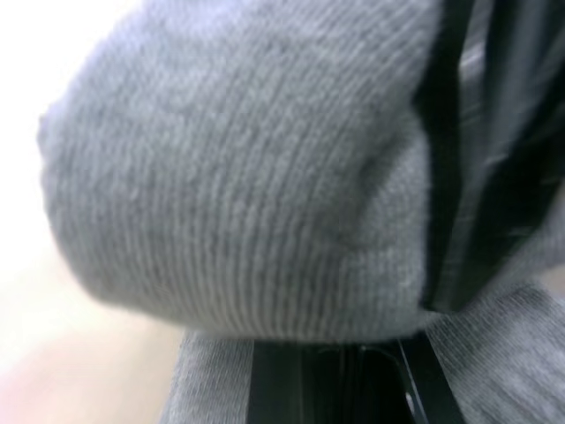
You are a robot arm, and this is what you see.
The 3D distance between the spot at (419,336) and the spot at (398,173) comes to 2.9 centimetres.
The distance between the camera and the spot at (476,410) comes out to 7.2 centimetres.
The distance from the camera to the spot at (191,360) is 8.4 centimetres.
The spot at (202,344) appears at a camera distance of 8.5 centimetres.
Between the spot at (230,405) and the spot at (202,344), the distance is 1.6 centimetres.
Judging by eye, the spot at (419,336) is 5.9 centimetres from the camera.
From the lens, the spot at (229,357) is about 8.1 centimetres away.
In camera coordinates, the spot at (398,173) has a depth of 5.2 centimetres.
